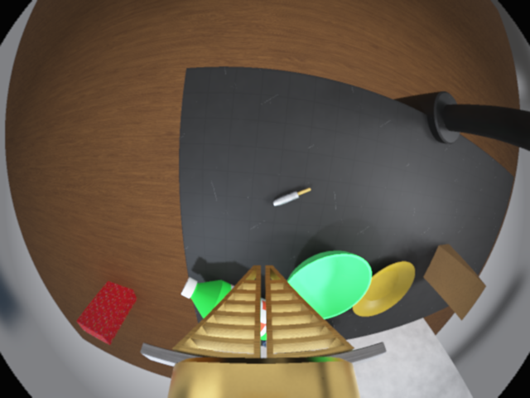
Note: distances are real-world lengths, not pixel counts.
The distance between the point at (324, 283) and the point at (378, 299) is 16.2 centimetres.
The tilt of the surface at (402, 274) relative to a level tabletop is 27°.
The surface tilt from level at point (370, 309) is 30°.
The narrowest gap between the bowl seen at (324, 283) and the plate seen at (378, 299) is 1.8 centimetres.
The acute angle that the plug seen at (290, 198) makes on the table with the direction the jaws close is 23°.
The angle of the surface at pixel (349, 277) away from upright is 47°.
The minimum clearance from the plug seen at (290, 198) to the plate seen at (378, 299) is 19.2 centimetres.
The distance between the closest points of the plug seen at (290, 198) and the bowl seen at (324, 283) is 7.9 centimetres.
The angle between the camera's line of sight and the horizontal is 71°.
